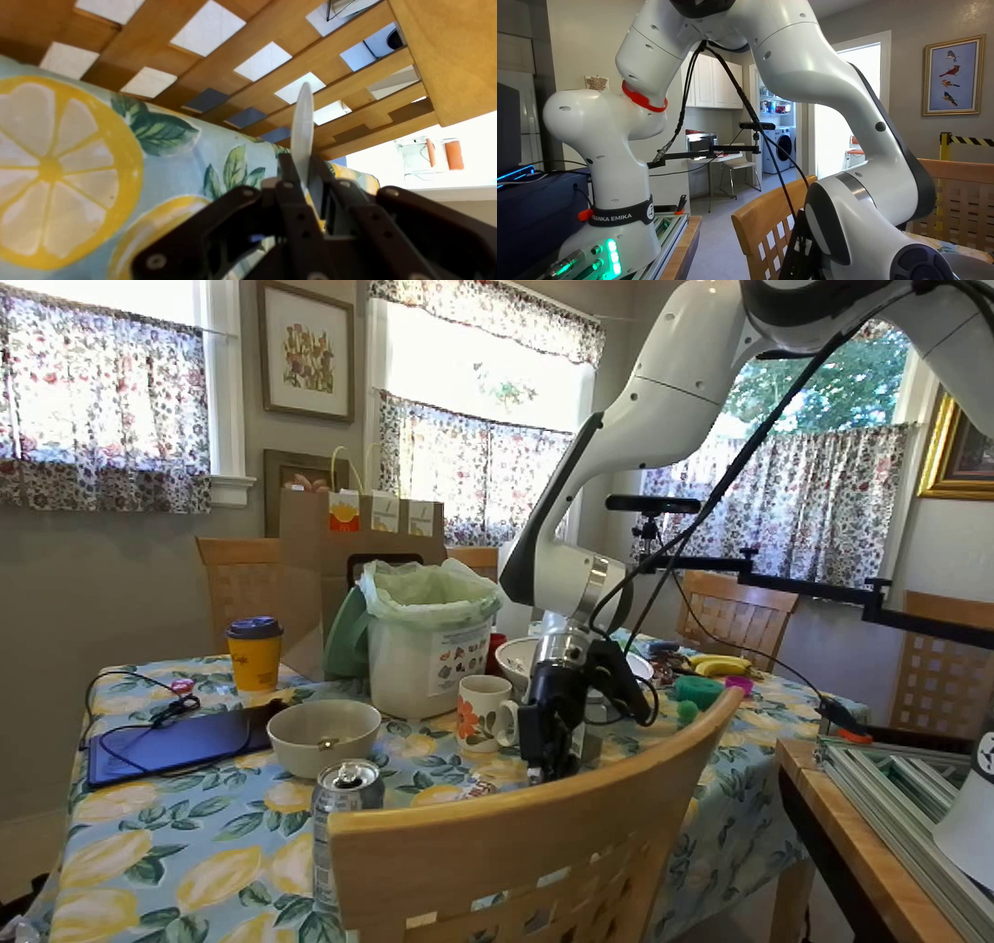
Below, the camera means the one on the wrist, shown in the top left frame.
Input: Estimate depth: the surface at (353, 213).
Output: approximately 100 mm
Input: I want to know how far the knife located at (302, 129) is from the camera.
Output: approximately 158 mm
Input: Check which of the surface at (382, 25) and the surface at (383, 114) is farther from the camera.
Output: the surface at (383, 114)
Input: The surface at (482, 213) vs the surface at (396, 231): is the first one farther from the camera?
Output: yes
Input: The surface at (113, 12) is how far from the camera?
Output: approximately 138 mm
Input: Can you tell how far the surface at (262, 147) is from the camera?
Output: approximately 244 mm
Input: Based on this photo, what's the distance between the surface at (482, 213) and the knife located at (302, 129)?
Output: approximately 2366 mm
